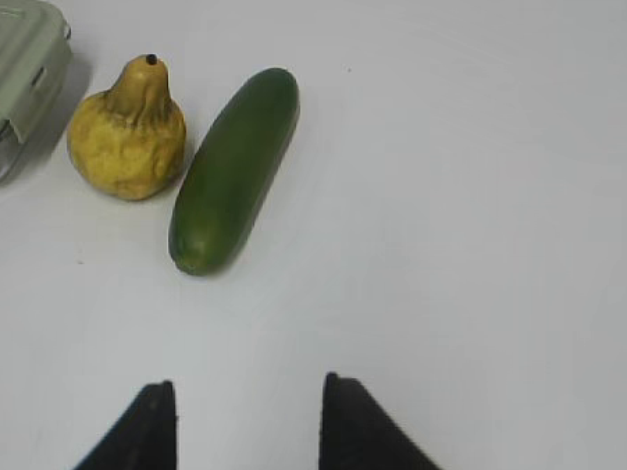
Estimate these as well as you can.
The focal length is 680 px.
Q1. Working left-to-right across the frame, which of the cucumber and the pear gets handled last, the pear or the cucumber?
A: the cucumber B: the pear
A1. A

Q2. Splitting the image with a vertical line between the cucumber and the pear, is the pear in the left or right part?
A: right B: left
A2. B

